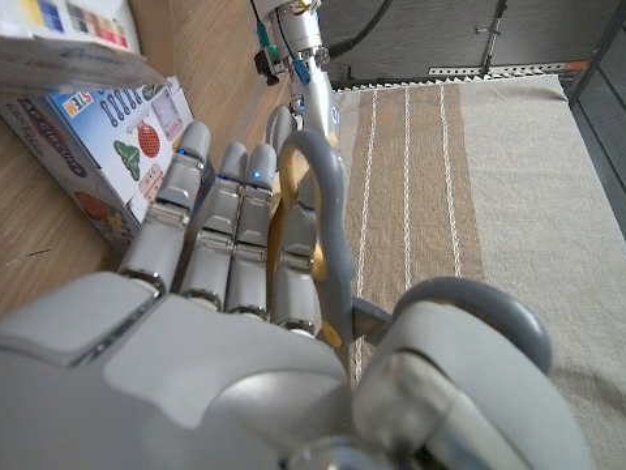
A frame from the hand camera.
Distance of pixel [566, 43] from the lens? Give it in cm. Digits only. 173.4
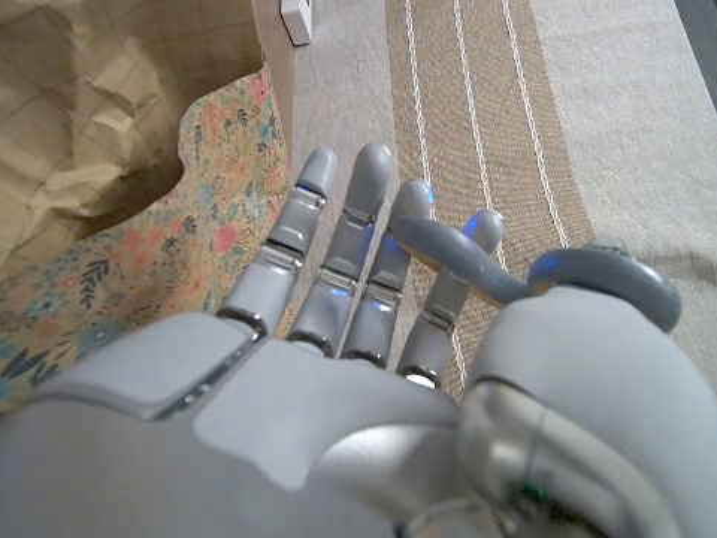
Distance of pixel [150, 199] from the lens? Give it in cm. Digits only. 25.5
